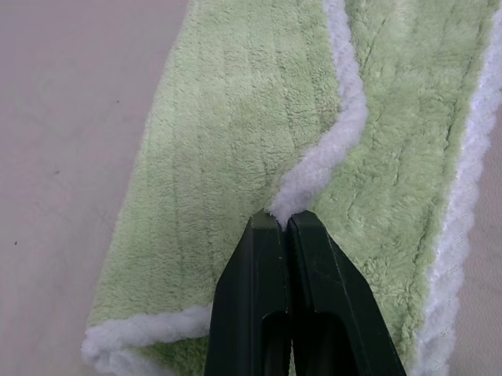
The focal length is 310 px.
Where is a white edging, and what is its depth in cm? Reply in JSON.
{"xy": [445, 274], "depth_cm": 9.0}
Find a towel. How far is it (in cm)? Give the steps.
Location: (347, 111)
Edge pixels: (129, 187), (476, 187)
Apparent size = 476 - 129 = 347 px
Real size ≈ 12.1 cm
Depth = focal length * real size / apparent size = 310 * 12.1 / 347 = 10.8 cm
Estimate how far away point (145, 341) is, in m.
0.083
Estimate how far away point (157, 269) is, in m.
0.096
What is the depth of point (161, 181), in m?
0.114
